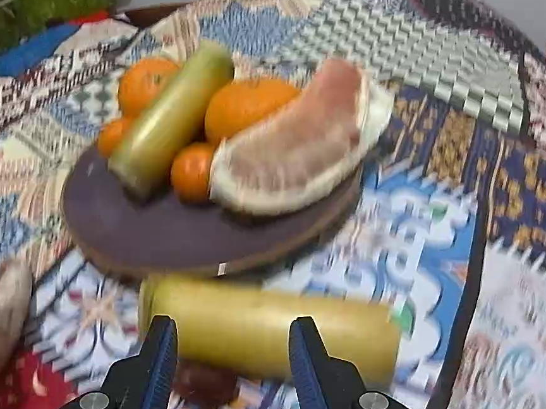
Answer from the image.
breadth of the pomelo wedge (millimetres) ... 52
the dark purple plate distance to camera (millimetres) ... 222
